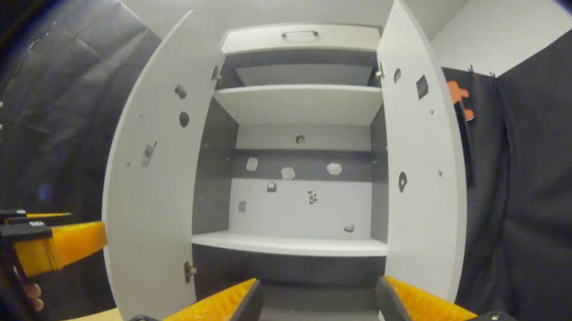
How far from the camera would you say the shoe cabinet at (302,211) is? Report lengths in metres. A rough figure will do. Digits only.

0.75

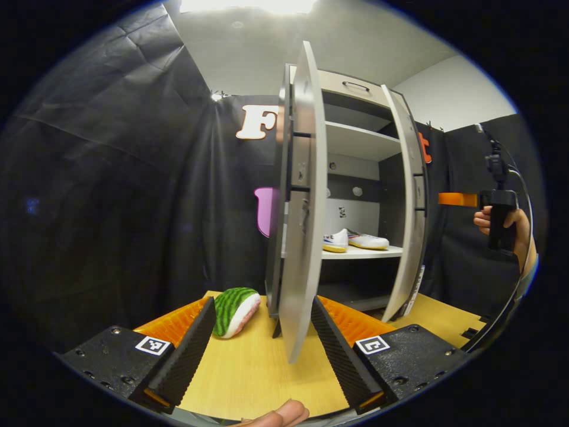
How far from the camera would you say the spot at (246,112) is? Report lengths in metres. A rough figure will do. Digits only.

1.04

